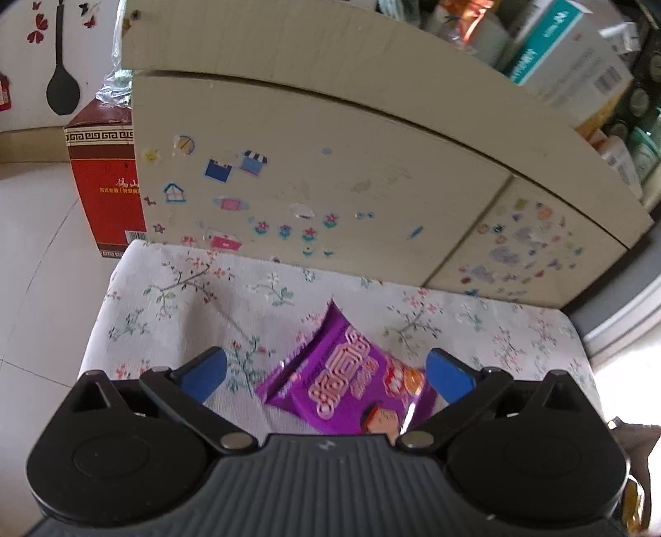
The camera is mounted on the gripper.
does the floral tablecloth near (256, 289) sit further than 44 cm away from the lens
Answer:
No.
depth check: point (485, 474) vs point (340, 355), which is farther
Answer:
point (340, 355)
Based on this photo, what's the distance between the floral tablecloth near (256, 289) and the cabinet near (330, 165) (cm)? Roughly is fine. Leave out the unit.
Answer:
12
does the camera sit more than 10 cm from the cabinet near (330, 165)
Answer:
Yes.
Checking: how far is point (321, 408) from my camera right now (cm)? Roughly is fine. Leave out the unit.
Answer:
17
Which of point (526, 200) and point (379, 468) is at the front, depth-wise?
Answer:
point (379, 468)
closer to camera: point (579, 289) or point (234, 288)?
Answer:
point (234, 288)
